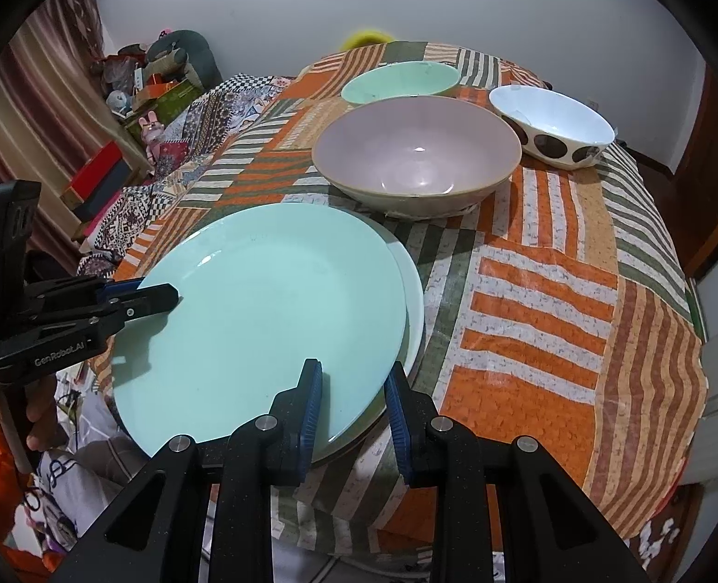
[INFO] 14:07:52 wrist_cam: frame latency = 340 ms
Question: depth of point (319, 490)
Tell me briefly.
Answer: Somewhere near 5.0 in.

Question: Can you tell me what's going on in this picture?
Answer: Black grippers are working at a table covered with a striped patchwork cloth, one of them holding the edge of a pale green plate, with several bowls sitting behind it.

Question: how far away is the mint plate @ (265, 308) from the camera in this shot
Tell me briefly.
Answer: 6.3 in from the camera.

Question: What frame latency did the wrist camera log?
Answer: 340 ms

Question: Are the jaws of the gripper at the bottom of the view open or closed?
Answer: The gripper is open, with a gap between its two black fingers.

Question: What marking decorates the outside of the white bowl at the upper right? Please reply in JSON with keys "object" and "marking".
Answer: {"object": "white bowl", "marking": "large dark spots"}

